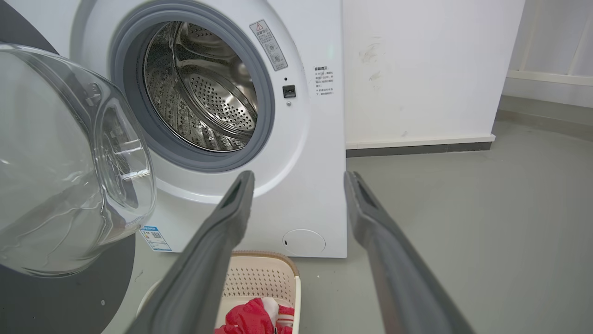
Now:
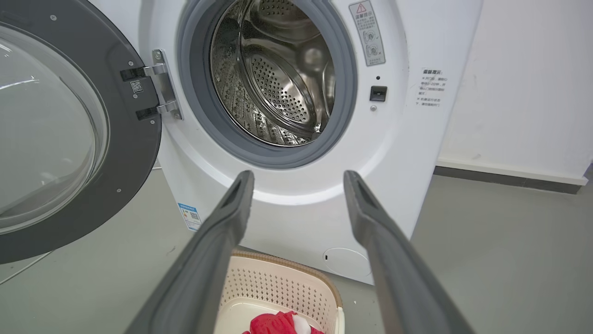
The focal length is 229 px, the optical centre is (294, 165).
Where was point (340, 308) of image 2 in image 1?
[297, 276]
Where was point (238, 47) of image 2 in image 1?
[174, 69]
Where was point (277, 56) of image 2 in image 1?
[213, 73]
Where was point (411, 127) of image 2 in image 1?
[318, 113]
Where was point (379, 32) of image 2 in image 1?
[277, 43]
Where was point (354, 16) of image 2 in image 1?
[255, 33]
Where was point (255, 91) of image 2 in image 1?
[198, 108]
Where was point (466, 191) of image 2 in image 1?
[403, 165]
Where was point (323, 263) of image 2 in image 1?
[284, 248]
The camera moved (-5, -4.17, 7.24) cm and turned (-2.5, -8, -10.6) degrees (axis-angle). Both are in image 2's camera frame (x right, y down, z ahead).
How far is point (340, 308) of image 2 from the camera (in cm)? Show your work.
In image 1: (297, 276)
Lens distortion: small
Corrected for the turn = (297, 276) rotated by (2.5, 8, 10.6) degrees = (309, 266)
Disparity in y = 266 - 308 = -42 px
Pixels from centre = 266 - 165 = 101 px
Depth = (focal length * move down - pixels from centre * move ahead) / disparity = (229 * (-4.17) - 101 * 7.24) / (-42) = (-954.93 - 731.24) / (-42) = -1686.17 / (-42) = 40.1 cm
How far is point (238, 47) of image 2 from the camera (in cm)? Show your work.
In image 1: (174, 69)
Lens distortion: small
Corrected for the turn = (174, 69) rotated by (2.5, 8, 10.6) degrees = (229, 46)
Disparity in x = 229 - 238 = -9 px, too small to triangulate
Depth by eye ≈ 73.6 cm
